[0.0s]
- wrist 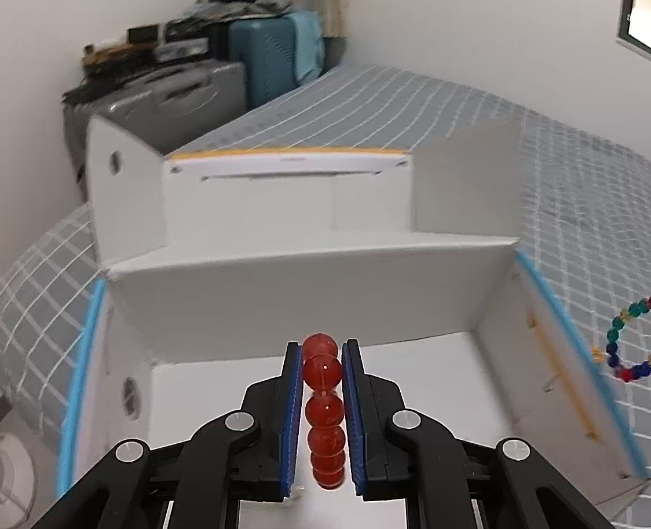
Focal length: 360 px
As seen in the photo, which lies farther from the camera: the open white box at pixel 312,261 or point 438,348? Point 438,348 is deeper.
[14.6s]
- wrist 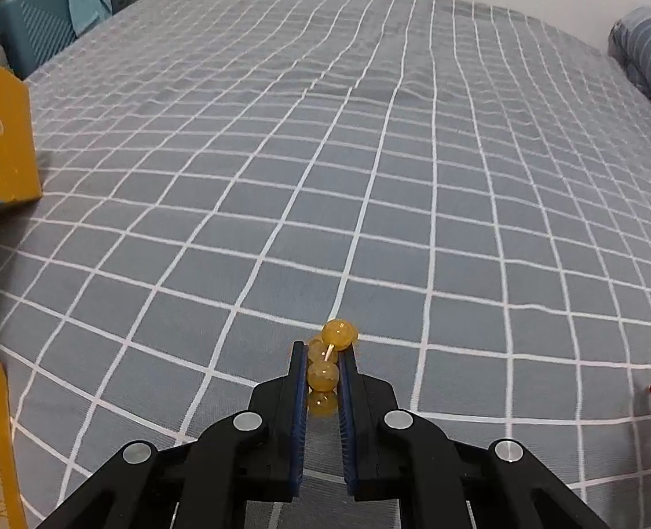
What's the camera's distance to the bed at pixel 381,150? 30.5 cm, roughly.
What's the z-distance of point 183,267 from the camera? Looks like 20.4 cm.
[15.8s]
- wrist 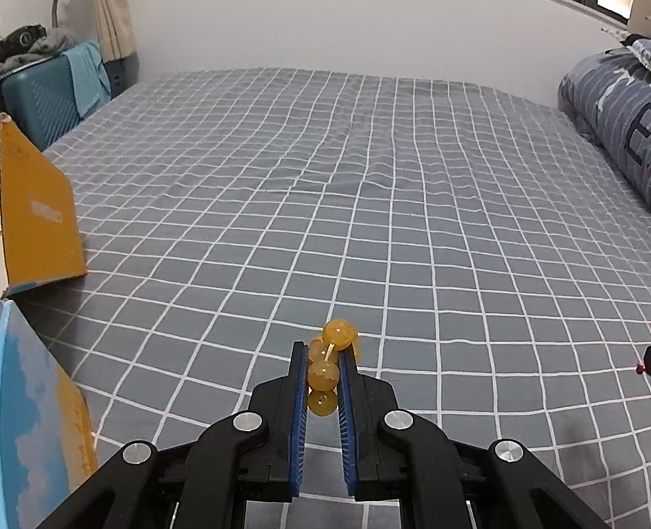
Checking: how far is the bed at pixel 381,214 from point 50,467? Around 45.7 cm.
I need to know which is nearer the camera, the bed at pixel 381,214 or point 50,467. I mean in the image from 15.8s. Looks like point 50,467.
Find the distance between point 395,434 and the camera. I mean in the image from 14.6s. I'd say 6.8 cm.
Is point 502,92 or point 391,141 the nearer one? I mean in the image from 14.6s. Point 391,141 is closest.
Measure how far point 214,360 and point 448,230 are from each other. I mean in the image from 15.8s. ~33.7 cm
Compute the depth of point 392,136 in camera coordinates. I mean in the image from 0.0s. I'd say 79.7 cm.
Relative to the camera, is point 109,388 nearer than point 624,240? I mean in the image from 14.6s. Yes
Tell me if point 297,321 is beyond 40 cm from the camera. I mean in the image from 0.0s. No
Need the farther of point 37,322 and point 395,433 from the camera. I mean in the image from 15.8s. Point 37,322.
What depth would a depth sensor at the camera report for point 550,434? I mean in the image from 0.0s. 22.9 cm, roughly.
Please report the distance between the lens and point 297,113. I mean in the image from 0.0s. I'd estimate 85.1 cm.
